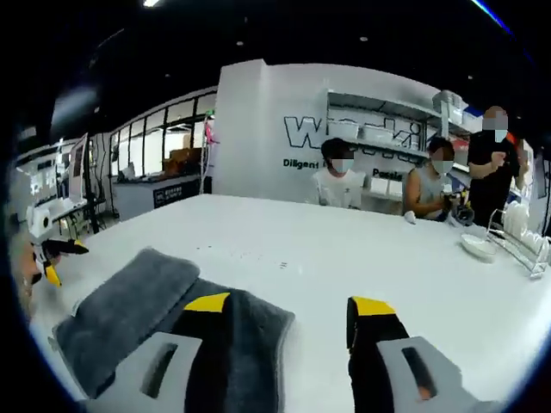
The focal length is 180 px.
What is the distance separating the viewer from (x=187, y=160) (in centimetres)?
249.9

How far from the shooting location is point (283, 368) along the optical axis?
159 millimetres

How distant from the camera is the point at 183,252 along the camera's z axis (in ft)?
1.319

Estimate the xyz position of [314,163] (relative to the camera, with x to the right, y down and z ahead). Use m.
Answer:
(0.403, -0.727, 2.463)

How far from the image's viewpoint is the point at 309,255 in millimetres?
440

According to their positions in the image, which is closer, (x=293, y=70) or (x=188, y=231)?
(x=188, y=231)

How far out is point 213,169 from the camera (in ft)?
8.395

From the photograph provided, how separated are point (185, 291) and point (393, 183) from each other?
7.631 ft

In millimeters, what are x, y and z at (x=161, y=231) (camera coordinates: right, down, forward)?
(-421, 55, 508)

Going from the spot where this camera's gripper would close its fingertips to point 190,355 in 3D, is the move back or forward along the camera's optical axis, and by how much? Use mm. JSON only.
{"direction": "back", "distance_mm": 78}

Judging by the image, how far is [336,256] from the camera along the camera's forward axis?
0.437 metres

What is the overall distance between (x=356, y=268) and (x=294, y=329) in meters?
0.228

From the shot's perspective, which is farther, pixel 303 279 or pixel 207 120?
pixel 207 120

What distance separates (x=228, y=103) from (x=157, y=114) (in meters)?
2.669

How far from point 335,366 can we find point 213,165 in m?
2.761

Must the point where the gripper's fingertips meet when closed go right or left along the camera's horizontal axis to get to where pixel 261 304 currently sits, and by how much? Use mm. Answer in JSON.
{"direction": "left", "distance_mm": 49}

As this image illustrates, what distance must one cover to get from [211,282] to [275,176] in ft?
7.935

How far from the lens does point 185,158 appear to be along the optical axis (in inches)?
98.60

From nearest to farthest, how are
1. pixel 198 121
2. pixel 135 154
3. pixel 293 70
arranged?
pixel 293 70, pixel 198 121, pixel 135 154

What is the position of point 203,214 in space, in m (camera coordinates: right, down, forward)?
(-0.343, 0.000, 0.703)

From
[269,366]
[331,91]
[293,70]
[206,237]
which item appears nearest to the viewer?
[269,366]

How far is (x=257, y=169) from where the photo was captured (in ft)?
8.207

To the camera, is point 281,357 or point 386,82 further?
point 386,82

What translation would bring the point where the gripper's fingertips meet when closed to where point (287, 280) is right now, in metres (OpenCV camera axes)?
(-0.007, 0.074, 0.216)

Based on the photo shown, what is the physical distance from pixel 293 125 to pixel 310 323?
2.579 metres

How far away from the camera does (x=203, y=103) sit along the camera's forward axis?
9.705 ft

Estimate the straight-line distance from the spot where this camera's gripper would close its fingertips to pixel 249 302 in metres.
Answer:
0.163
